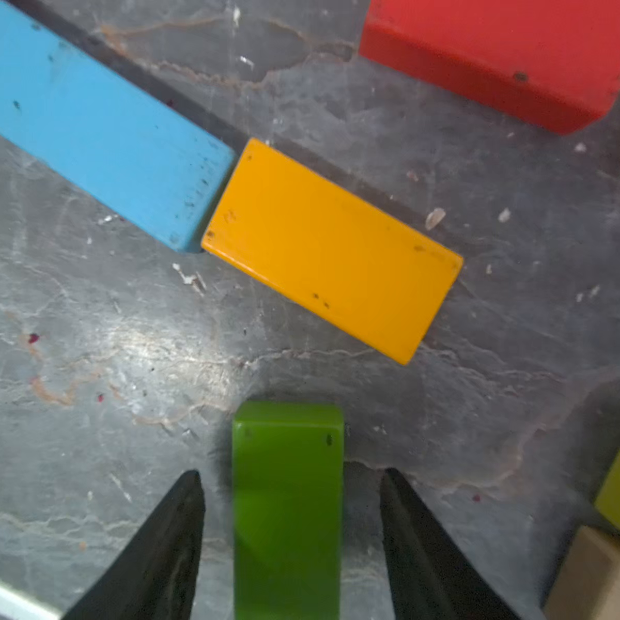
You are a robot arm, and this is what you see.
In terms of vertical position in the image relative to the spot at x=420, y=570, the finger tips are further up.
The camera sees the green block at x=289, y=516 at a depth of 92 mm.
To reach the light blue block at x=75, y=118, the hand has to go left.
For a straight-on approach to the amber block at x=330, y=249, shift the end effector 9 mm to the right and 60 mm up.
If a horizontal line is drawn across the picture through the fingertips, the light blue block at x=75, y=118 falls above it.
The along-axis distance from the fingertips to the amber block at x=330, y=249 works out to 21 mm.
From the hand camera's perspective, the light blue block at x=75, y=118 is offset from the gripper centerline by 87 mm up.
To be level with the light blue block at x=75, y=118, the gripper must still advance 37 mm.
